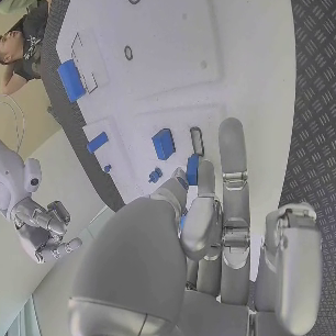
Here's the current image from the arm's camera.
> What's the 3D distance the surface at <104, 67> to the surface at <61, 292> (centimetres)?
178.9 centimeters
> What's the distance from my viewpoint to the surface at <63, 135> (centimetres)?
119.0 centimeters
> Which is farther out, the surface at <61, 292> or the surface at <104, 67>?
The surface at <61, 292>
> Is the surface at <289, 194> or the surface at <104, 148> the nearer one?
The surface at <289, 194>
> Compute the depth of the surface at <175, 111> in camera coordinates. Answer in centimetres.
13.6 centimeters
